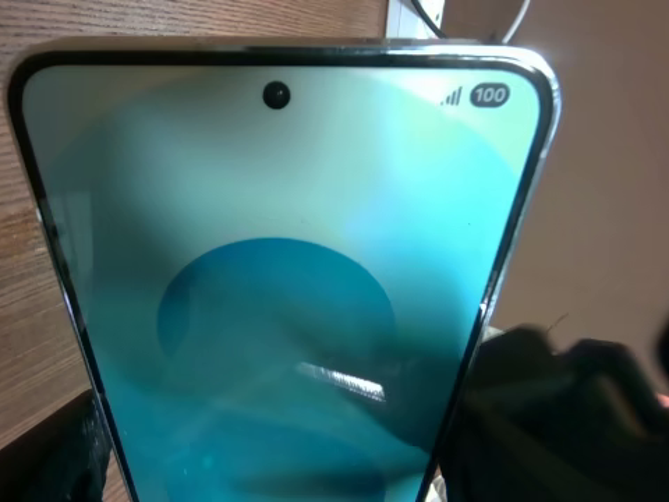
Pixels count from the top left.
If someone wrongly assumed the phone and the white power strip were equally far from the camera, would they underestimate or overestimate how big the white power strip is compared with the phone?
underestimate
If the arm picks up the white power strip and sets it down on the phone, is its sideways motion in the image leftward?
yes
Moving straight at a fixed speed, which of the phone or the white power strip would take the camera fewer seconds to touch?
the phone
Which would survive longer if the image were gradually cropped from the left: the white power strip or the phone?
the white power strip
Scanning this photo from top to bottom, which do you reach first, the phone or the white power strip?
the white power strip
